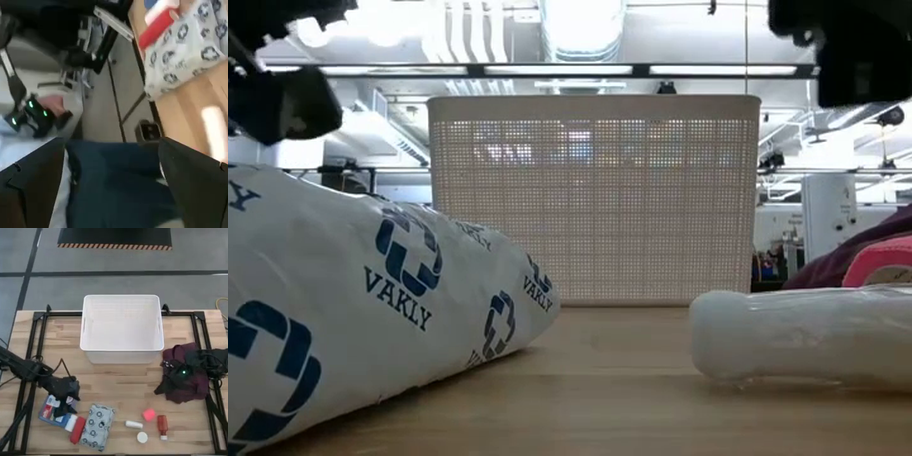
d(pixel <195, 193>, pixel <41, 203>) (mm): 56
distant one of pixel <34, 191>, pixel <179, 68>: pixel <179, 68>
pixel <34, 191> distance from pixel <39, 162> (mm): 11
